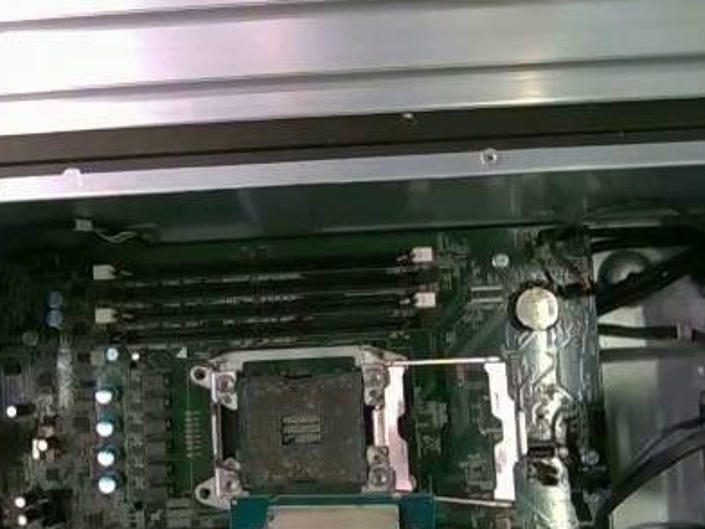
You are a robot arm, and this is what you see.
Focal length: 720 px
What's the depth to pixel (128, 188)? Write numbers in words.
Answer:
Nineteen centimetres
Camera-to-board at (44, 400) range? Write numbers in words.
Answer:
Thirty-three centimetres
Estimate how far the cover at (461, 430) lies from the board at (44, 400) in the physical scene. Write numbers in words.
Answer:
Twenty centimetres
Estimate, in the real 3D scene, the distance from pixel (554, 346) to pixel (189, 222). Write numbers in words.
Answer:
Eighteen centimetres
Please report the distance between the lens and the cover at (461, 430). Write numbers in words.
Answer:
Thirty-four centimetres
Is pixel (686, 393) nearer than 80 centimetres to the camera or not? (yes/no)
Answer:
Yes
